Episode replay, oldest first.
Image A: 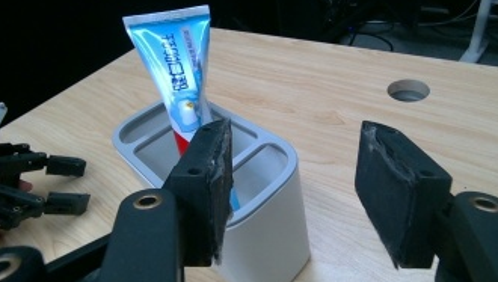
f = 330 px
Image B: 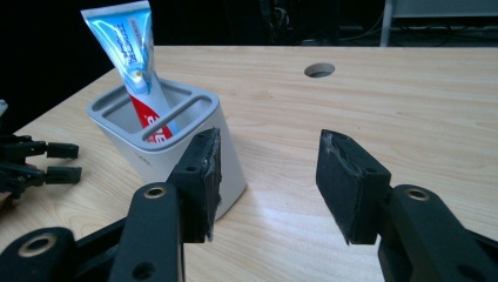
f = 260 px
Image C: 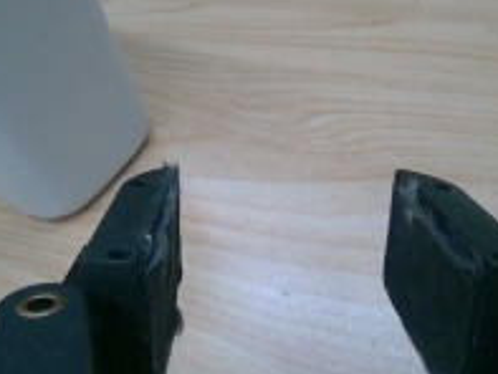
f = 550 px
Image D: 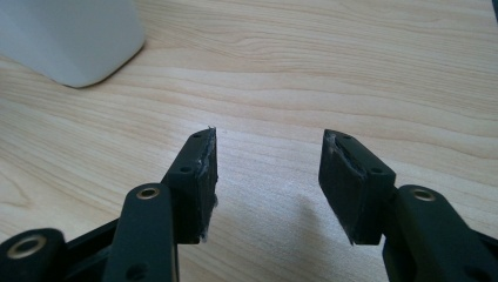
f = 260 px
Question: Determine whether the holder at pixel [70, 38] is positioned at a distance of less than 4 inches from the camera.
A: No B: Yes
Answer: A

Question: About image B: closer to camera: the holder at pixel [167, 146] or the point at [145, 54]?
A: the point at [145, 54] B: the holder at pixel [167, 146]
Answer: B

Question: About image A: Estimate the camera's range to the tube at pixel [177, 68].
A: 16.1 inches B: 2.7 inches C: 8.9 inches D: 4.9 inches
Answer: C

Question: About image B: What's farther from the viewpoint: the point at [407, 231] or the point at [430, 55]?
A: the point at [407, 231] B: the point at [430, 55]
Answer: B

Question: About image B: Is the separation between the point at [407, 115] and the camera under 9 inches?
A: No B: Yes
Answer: A

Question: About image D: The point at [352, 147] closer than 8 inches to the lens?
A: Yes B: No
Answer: A

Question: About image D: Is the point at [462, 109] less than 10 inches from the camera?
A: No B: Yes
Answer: B

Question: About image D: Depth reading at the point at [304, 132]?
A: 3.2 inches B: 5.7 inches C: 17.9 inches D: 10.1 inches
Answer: B

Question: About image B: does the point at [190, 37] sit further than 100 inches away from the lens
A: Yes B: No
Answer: B

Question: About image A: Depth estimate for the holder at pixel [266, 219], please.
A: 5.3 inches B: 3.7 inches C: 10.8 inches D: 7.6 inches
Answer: D

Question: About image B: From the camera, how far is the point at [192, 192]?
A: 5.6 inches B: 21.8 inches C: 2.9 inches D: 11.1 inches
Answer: C

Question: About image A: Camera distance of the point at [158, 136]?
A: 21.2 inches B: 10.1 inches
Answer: B

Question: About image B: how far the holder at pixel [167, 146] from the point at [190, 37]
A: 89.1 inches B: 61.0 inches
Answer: B

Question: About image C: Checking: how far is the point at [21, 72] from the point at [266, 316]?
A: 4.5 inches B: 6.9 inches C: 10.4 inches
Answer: A

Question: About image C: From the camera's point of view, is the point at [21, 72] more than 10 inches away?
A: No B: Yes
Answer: A

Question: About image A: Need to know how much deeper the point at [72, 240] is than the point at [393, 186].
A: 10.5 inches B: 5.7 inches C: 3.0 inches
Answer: A

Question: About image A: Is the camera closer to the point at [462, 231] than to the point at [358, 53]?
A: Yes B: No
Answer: A

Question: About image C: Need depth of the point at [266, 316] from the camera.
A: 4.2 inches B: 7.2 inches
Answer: B

